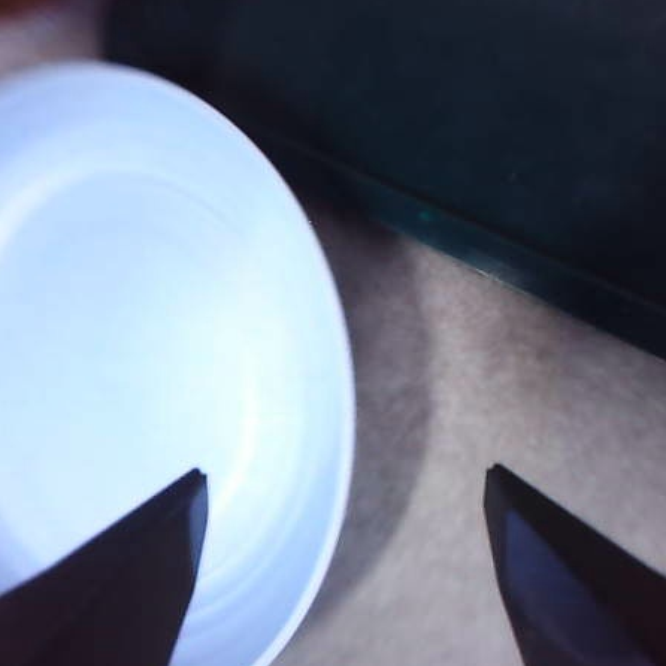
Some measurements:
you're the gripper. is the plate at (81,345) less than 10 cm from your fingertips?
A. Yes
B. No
B

